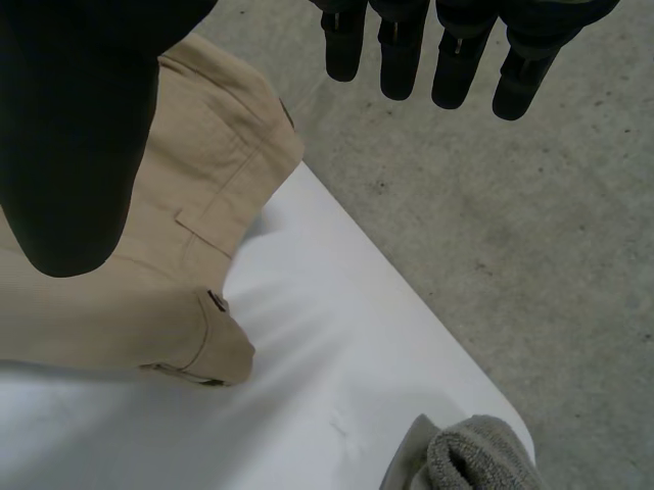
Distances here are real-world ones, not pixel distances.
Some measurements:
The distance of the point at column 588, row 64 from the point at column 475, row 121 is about 15.4 cm.
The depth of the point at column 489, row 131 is 59.4 cm.
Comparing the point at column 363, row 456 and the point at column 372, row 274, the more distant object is the point at column 372, row 274.
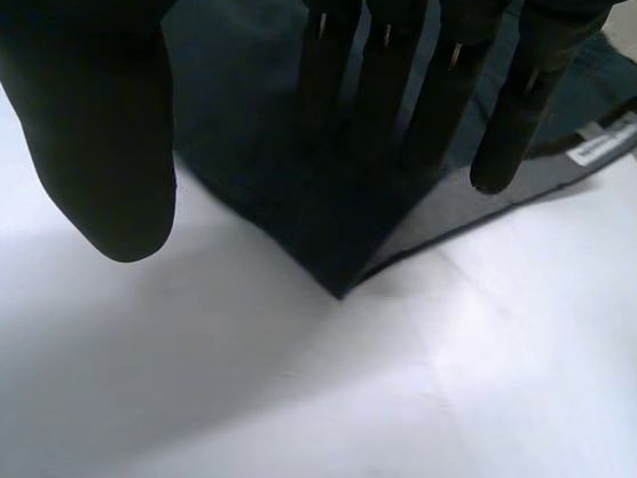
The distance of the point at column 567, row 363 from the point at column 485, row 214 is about 9.6 cm.
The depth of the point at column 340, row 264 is 18.5 cm.
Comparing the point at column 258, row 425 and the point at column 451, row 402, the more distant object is the point at column 451, row 402.
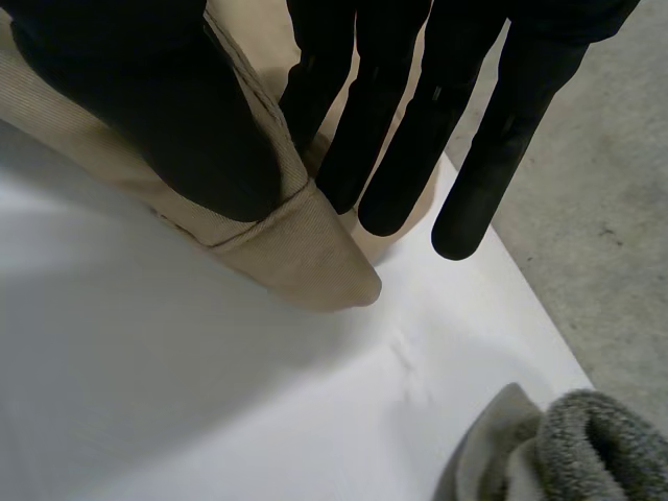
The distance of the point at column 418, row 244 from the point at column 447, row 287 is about 3.8 cm.
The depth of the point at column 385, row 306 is 22.1 cm.
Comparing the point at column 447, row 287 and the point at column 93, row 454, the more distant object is the point at column 447, row 287.
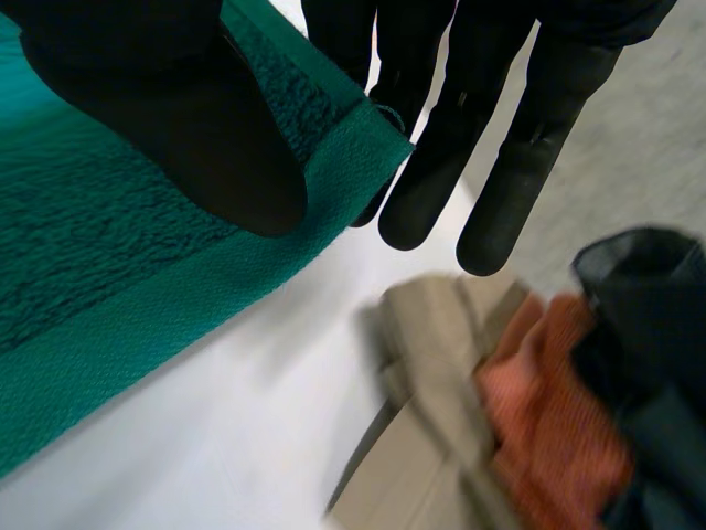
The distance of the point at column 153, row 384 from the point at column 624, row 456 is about 17.1 cm.
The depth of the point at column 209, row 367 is 17.6 cm.
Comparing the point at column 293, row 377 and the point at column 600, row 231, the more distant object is the point at column 600, row 231.
